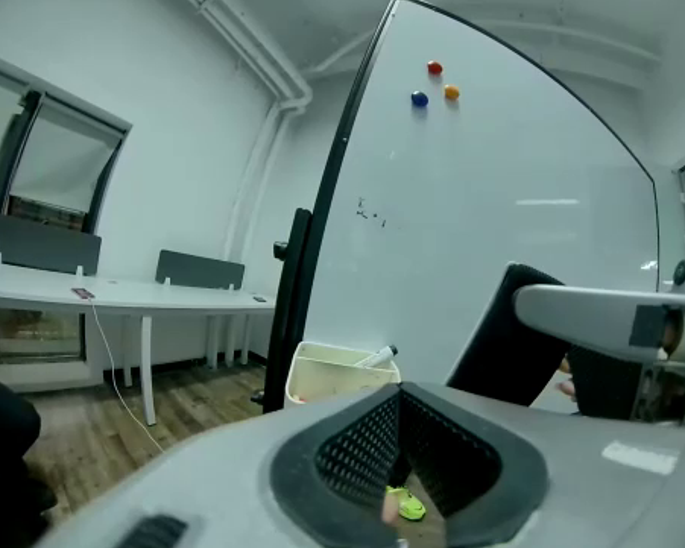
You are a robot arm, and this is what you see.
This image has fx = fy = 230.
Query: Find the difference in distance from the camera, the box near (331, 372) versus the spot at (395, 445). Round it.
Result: ~6 inches
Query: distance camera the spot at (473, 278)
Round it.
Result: ~12 inches
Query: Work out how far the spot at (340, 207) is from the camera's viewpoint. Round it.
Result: ~12 inches
